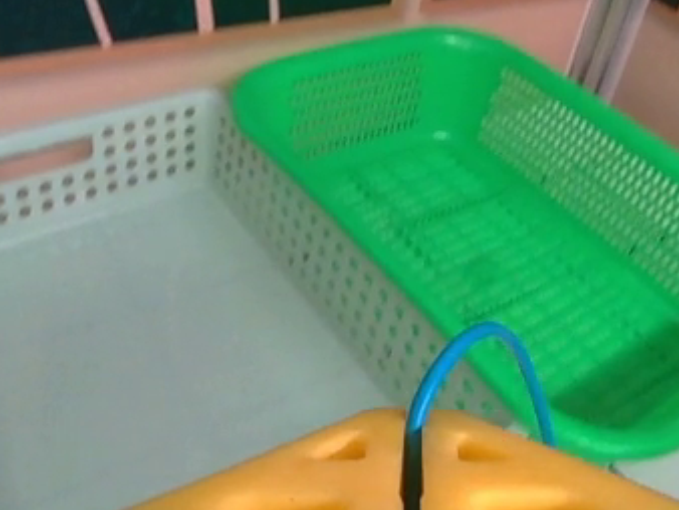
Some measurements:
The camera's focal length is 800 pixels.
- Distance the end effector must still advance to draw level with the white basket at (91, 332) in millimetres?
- Approximately 311 millimeters
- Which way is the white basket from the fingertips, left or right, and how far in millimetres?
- Left 191 millimeters
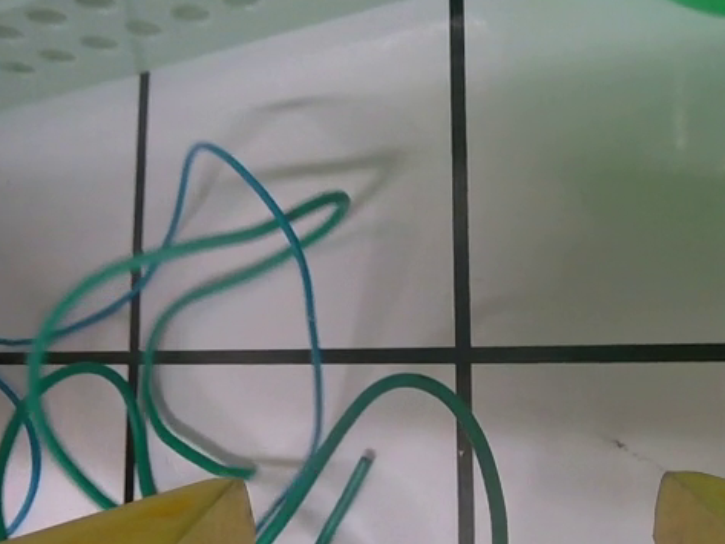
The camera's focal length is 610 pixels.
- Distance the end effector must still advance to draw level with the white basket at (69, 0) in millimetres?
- Approximately 85 millimeters
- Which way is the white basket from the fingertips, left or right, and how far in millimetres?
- Left 88 millimeters
